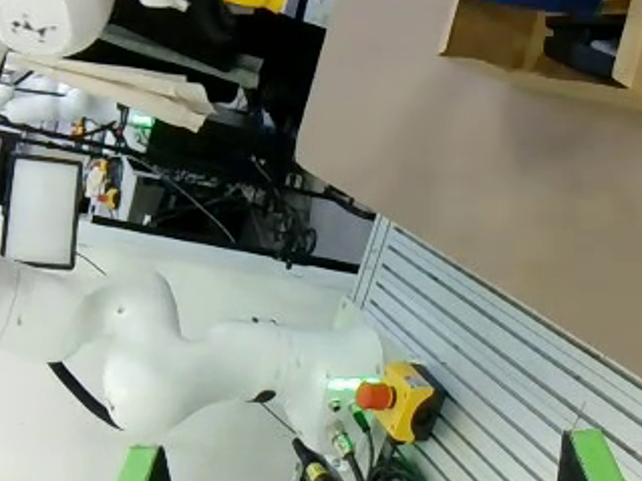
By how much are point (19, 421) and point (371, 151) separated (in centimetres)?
120.2

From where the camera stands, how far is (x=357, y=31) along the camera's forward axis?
3.294ft

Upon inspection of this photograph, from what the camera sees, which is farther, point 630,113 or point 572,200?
point 572,200

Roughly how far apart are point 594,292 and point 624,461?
0.207 meters

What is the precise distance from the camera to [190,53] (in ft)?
6.578

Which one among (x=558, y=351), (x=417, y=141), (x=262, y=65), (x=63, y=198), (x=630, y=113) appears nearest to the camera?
(x=630, y=113)

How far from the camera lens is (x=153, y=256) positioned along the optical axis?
4.129ft

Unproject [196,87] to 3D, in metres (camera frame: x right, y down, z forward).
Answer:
(-0.366, -0.446, 2.085)

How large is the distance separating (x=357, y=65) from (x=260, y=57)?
1.174 m

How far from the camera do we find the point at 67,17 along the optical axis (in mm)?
440

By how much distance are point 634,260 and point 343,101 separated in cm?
57.8

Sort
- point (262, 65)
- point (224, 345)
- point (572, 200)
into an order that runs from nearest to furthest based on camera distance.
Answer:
point (572, 200)
point (224, 345)
point (262, 65)

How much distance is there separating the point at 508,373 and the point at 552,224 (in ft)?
0.873

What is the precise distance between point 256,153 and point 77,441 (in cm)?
174.7

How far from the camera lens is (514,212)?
0.649 m

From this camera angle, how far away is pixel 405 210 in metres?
0.820

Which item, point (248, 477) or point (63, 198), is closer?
point (63, 198)

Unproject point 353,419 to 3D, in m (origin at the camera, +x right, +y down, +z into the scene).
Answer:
(0.044, 0.248, 0.992)

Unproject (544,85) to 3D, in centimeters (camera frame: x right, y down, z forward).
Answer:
(17.9, -12.5, 56.1)

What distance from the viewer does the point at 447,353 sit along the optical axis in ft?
3.018

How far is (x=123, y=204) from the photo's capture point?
3193mm

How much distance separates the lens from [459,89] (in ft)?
2.479

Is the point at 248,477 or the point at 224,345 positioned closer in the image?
the point at 224,345
